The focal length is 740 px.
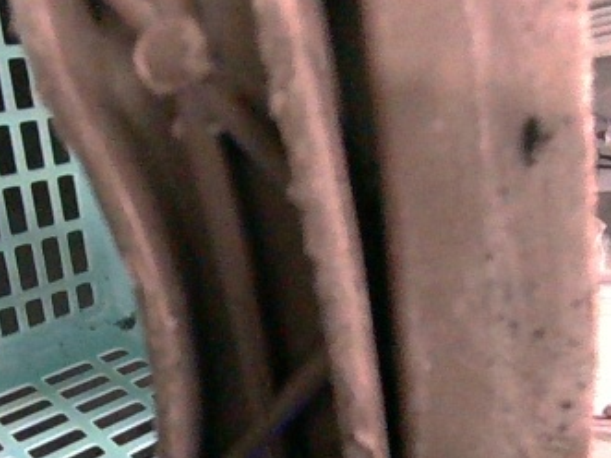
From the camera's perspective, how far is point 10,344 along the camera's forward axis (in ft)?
1.079

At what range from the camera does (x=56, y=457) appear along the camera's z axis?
27.0 centimetres

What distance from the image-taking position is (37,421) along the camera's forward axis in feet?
0.954

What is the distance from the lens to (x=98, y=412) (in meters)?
0.298

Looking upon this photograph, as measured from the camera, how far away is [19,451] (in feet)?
0.895

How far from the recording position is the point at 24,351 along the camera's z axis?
331 millimetres

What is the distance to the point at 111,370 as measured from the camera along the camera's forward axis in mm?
328
